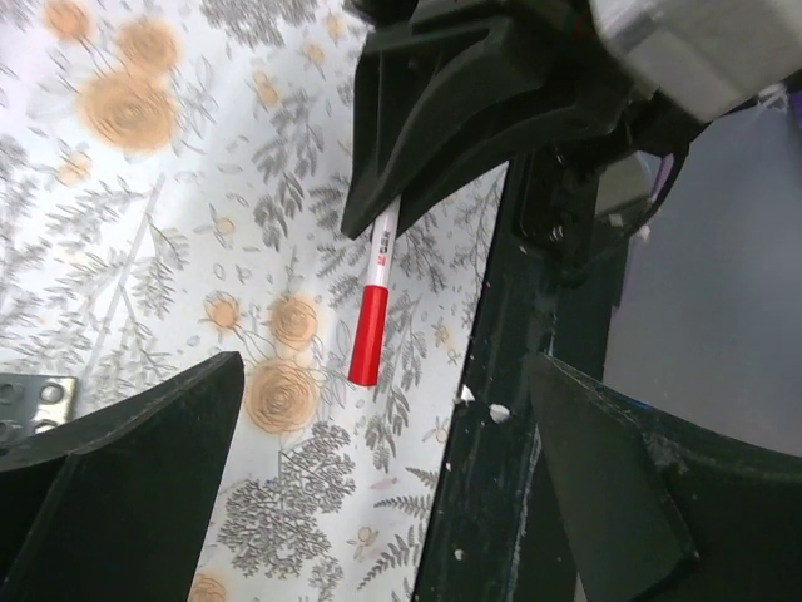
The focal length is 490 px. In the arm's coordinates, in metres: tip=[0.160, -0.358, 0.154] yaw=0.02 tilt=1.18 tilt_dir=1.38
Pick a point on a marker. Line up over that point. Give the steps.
Marker: at (366, 356)
Spot straight below the gripper: (275, 392)
Offset right in the image ≈ 0.015 m
Offset up in the image ≈ 0.010 m
Image right, in the arm's axes = (cos(yaw), sin(yaw)) = (cos(0.02), sin(0.02)) = (1.000, 0.020)
Image up, in the arm's axes = (-sin(yaw), cos(yaw)) = (-0.020, 1.000)
Move = offset right × image right + offset up × image up = 0.015 × (1.000, 0.020) + 0.010 × (-0.020, 1.000) = (0.015, 0.010) m
New position = tip + move = (0.160, -0.358) + (0.015, 0.010) = (0.175, -0.348) m
Length of the move = √(0.015² + 0.010²) = 0.018 m
Lined up already (within 0.02 m)? 0.018 < 0.02, so yes
